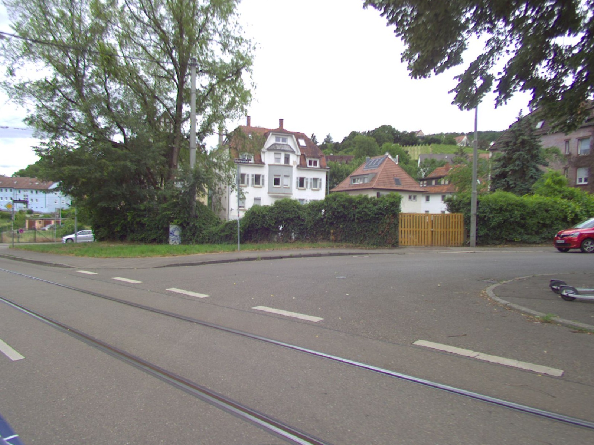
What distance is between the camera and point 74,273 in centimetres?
1208

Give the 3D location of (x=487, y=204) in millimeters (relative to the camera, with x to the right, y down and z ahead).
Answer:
(9783, -922, 19772)

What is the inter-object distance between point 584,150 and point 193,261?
46923mm

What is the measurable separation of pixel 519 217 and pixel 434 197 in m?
51.4

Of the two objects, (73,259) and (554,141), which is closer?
(73,259)

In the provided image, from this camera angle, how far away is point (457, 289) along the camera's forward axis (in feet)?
29.1

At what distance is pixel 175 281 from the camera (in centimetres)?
985

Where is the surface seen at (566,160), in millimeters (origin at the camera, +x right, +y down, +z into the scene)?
(26868, -6055, 38854)

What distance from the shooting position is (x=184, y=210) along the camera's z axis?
20865 millimetres

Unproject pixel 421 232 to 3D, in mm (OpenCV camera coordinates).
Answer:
(6555, 525, 20146)

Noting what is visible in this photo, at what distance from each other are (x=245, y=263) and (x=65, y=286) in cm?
649

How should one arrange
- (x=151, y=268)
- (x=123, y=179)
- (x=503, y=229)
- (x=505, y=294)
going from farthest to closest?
(x=123, y=179) → (x=503, y=229) → (x=151, y=268) → (x=505, y=294)

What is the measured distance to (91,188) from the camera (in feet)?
77.9

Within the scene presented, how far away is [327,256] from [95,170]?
44.3ft

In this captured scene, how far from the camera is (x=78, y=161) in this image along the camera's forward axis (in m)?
19.8

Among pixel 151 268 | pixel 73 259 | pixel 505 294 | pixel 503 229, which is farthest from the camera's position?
pixel 503 229

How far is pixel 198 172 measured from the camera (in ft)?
62.5

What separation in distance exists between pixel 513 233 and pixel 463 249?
134 inches

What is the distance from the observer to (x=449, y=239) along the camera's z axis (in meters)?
20.1

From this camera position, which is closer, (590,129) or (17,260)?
(17,260)

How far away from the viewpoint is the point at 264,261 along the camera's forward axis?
15450 mm

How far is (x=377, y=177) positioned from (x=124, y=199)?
144ft
